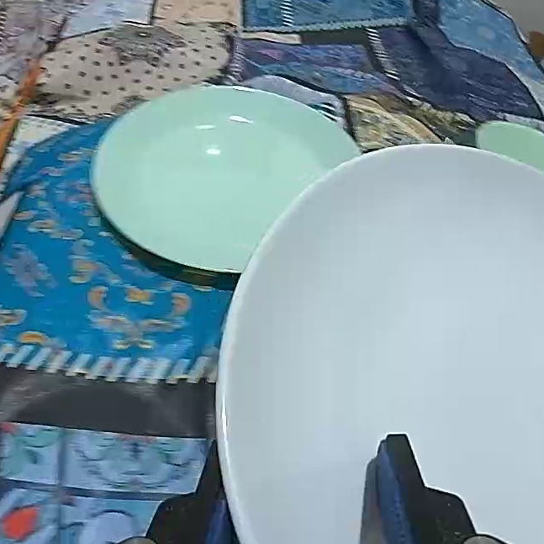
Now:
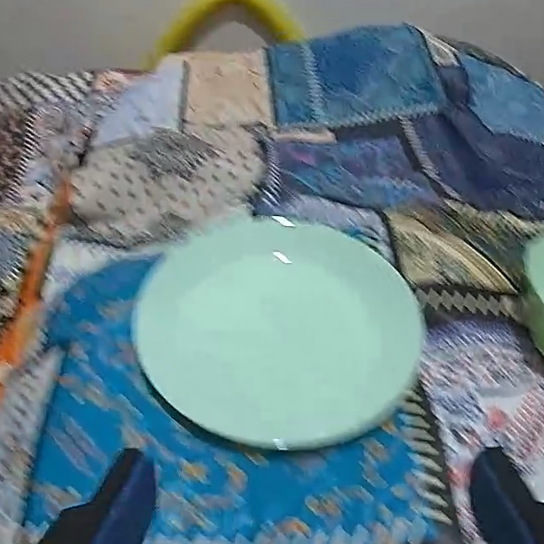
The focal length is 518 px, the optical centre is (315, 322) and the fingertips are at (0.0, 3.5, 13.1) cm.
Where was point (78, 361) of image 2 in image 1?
[36, 198]
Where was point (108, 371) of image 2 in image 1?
[65, 207]
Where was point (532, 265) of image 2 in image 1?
[481, 141]
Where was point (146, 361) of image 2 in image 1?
[102, 197]
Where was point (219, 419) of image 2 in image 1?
[169, 248]
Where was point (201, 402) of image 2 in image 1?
[153, 231]
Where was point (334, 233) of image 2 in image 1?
[291, 101]
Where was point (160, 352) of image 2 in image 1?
[117, 190]
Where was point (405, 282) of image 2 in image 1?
[356, 145]
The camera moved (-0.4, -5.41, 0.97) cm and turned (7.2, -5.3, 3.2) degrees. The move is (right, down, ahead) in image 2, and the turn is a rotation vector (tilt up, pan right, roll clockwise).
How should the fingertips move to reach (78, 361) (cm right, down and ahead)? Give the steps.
In image 1: (36, 198)
Lens distortion: too large to triangulate
Estimated depth ≈ 29.0 cm
Right of the camera ≈ -14.4 cm
Down from the camera ≈ 2.4 cm
From the fingertips = (right, down, depth) − fingertips = (-14.4, 2.4, 29.0) − (0.0, 3.5, 13.1) = (-14.4, -1.1, 15.9) cm
Between the fingers? no
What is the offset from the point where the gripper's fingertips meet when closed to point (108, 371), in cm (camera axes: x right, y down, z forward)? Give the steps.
In image 1: (65, 207)
Lens distortion: too large to triangulate
Estimated depth ≈ 28.8 cm
Right of the camera ≈ -12.2 cm
Down from the camera ≈ 2.9 cm
From the fingertips = (right, down, depth) − fingertips = (-12.2, 2.9, 28.8) − (0.0, 3.5, 13.1) = (-12.2, -0.6, 15.7) cm
Between the fingers? no
